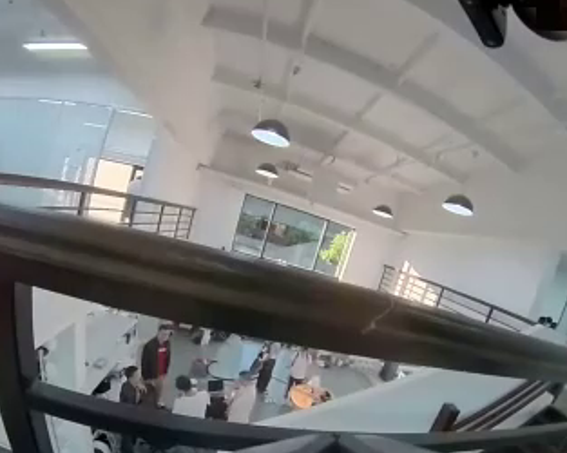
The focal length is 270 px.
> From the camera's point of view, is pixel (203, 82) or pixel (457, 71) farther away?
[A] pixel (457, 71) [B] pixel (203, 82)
B
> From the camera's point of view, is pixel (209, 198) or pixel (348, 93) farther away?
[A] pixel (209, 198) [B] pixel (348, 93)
A
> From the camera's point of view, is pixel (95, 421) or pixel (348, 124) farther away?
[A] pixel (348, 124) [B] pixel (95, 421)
A
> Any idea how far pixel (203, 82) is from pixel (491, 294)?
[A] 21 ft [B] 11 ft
A
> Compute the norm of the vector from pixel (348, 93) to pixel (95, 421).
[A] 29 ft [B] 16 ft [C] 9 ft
B
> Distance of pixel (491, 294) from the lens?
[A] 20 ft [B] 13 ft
B
